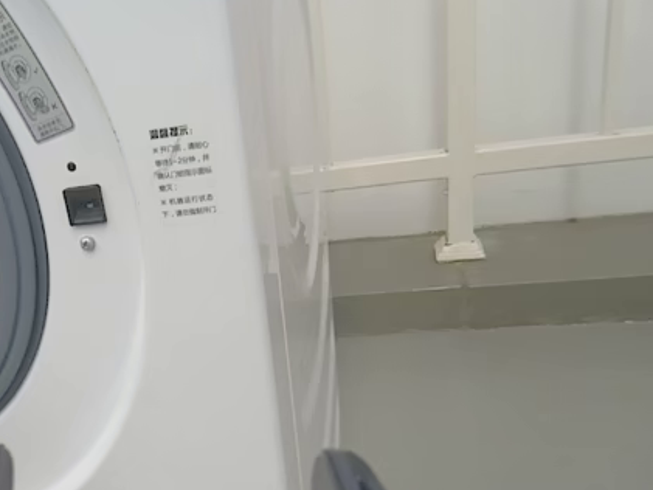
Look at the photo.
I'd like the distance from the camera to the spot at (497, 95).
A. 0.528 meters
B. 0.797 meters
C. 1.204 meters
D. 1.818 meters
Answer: C
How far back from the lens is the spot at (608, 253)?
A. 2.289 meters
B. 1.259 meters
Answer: B
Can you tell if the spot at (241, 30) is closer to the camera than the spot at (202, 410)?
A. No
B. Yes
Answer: B
